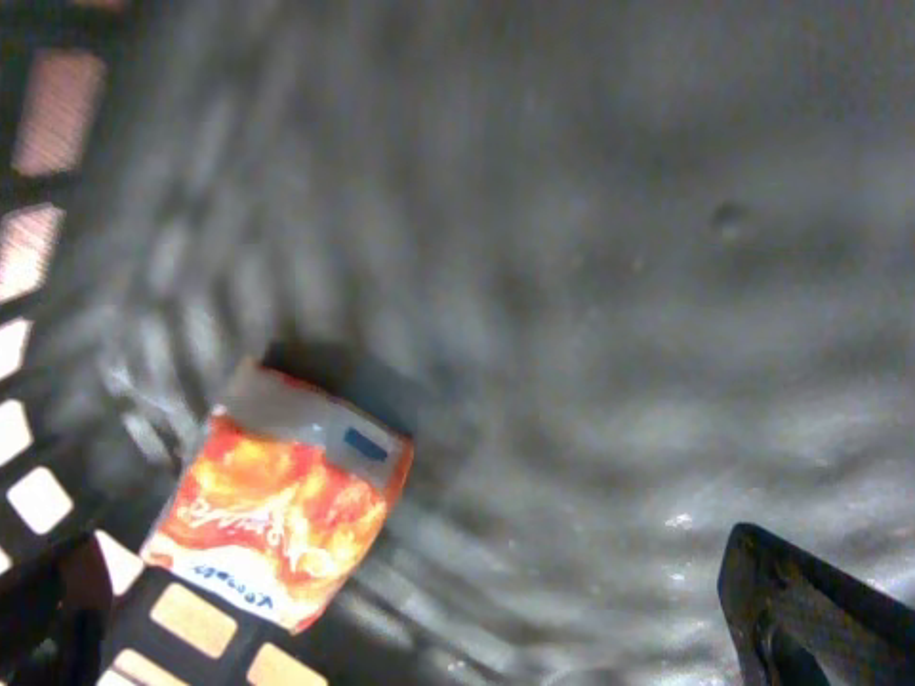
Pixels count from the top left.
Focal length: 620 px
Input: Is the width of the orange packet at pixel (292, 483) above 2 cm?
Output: Yep
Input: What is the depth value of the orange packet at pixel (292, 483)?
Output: 15.4 cm
